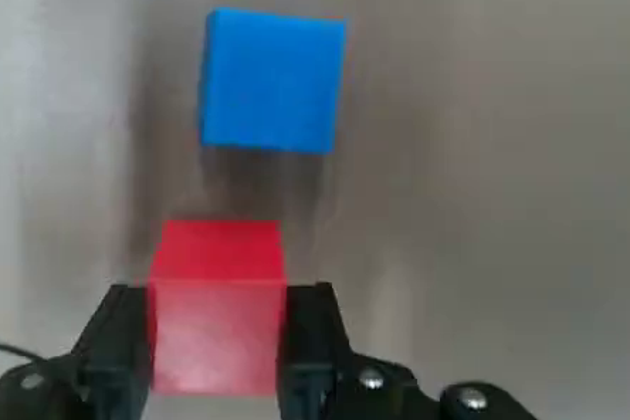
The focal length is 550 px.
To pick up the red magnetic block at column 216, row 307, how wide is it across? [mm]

31 mm

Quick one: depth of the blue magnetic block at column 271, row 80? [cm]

14.0 cm

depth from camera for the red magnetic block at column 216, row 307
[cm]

12.7 cm

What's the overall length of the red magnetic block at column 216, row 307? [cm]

4.7 cm

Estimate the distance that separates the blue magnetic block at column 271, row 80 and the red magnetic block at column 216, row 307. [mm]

57 mm

